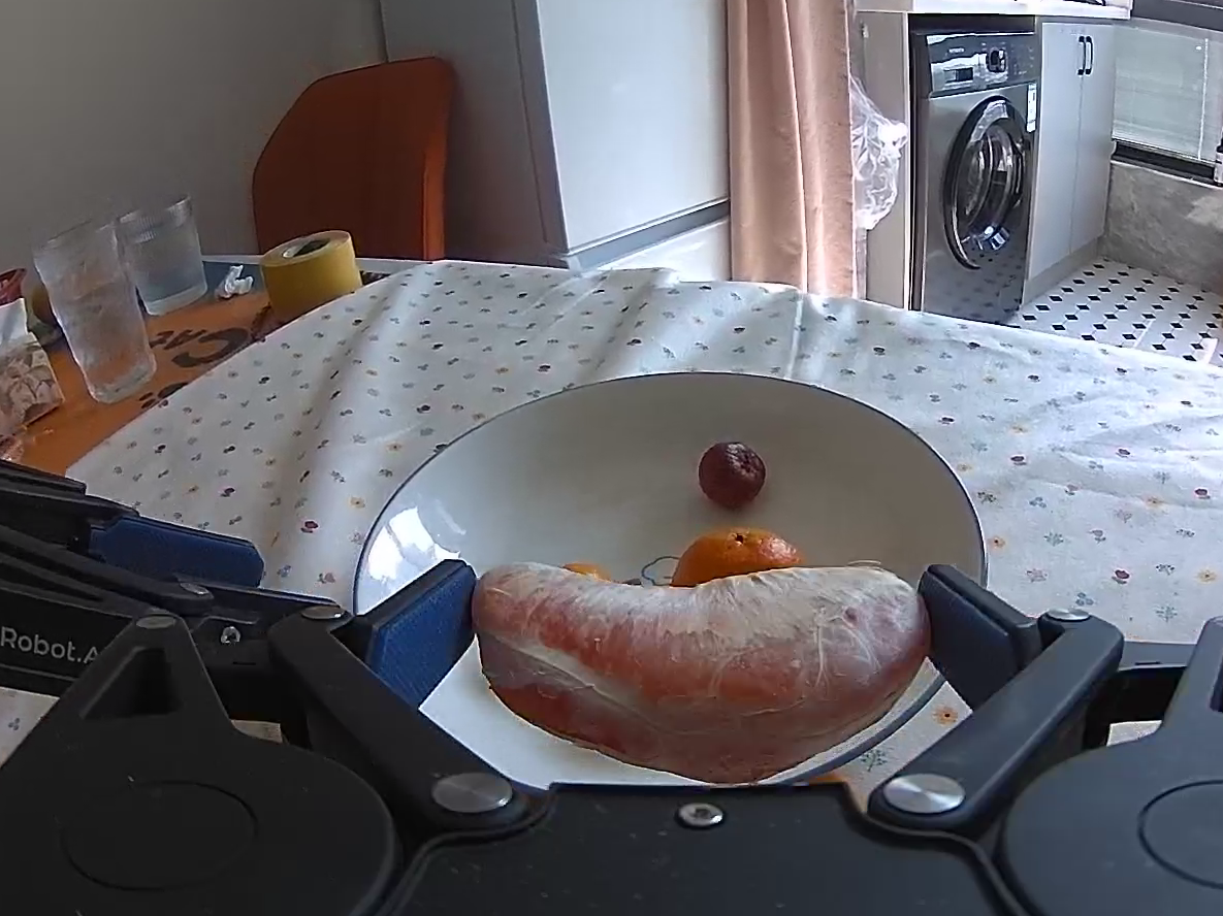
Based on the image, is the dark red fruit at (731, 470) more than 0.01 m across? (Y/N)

Y

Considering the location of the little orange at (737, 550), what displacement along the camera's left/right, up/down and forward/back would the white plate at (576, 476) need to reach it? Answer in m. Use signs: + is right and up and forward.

(+0.062, -0.013, -0.081)

